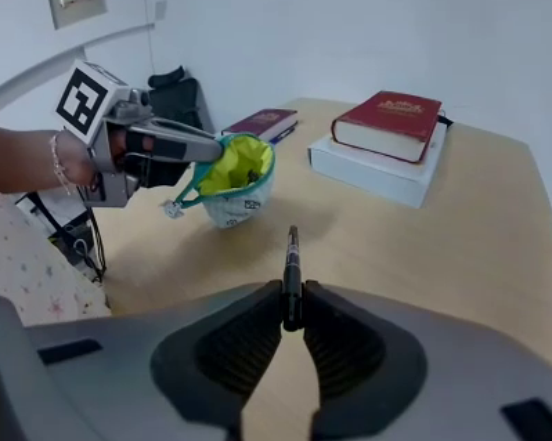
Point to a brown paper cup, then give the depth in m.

Not in the image.

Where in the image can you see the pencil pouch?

(231, 173)

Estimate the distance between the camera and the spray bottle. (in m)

Not in the image.

